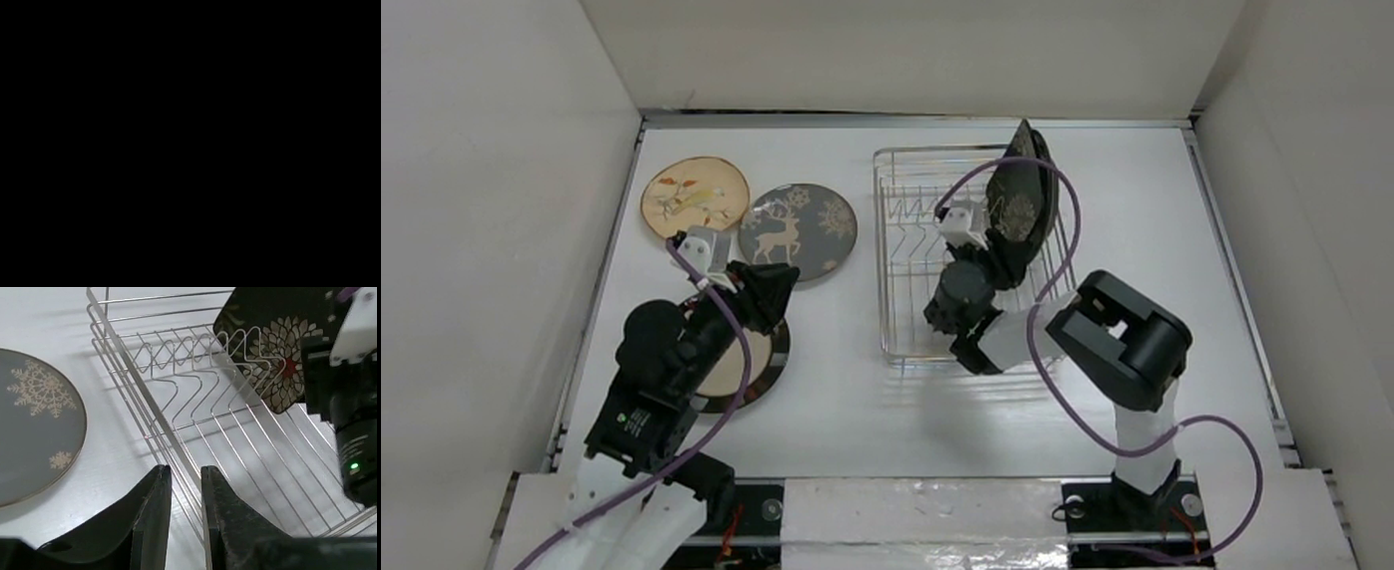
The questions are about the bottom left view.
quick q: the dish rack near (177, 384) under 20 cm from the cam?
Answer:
Nope
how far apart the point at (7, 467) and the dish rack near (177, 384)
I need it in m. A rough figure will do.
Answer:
About 0.25 m
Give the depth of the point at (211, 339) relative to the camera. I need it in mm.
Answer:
About 644 mm
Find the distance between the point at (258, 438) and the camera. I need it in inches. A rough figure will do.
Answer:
About 22 in
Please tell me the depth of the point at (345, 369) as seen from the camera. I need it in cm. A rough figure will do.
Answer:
About 32 cm
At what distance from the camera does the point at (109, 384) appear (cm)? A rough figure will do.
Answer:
About 52 cm
